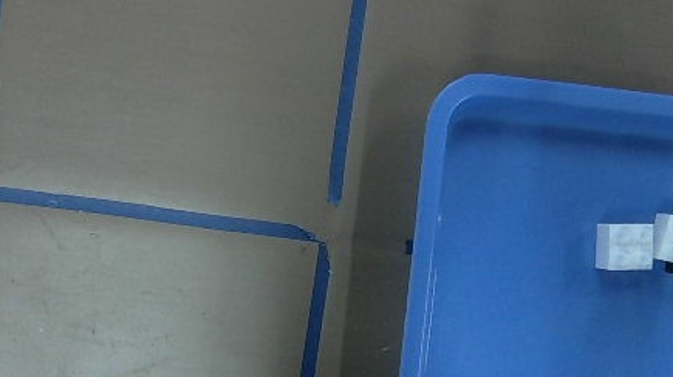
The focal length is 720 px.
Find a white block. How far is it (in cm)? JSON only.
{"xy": [625, 246], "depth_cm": 48.3}
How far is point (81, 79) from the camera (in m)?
0.463
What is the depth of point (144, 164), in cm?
47.4
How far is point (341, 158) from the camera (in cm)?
48.4
